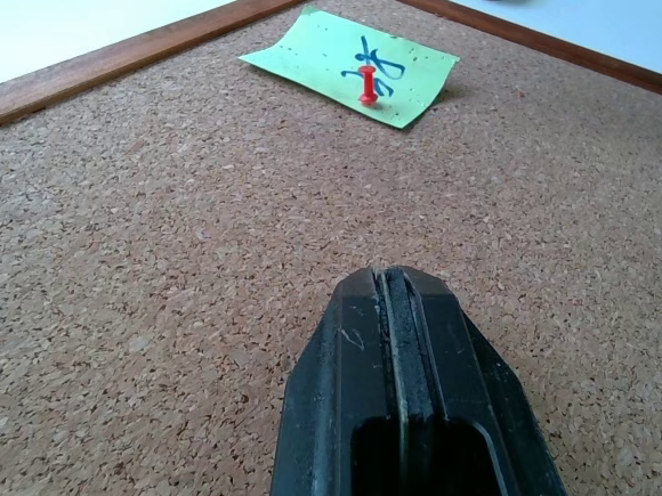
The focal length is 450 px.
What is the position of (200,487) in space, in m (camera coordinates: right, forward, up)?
(-0.023, 0.079, -0.043)

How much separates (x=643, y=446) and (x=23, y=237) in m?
0.151

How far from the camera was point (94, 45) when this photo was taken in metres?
0.191

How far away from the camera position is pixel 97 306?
0.335 ft

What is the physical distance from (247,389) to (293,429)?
0.033 metres

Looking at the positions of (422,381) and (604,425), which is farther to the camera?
(604,425)

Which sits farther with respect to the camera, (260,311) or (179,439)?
(260,311)

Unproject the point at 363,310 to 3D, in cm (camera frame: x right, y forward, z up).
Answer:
(0.6, 7.8, -1.1)

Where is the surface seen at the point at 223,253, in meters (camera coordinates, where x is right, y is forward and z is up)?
(-0.027, 0.115, -0.002)

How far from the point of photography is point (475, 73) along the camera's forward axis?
197 mm

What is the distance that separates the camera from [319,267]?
0.379 feet

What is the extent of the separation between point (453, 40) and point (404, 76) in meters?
0.056

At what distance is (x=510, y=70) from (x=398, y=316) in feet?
0.567

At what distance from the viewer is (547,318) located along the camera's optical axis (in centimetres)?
11.1

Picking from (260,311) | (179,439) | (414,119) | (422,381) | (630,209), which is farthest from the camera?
(414,119)

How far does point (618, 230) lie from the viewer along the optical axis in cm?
13.5

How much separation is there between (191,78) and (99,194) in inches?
2.69

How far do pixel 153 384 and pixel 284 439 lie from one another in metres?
0.042

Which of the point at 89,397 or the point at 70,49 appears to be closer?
the point at 89,397

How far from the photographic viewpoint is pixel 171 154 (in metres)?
0.140

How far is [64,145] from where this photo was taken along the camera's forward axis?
0.452 ft

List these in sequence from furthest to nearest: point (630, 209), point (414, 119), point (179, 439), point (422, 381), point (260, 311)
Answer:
1. point (414, 119)
2. point (630, 209)
3. point (260, 311)
4. point (179, 439)
5. point (422, 381)

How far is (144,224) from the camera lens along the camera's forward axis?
12.0cm
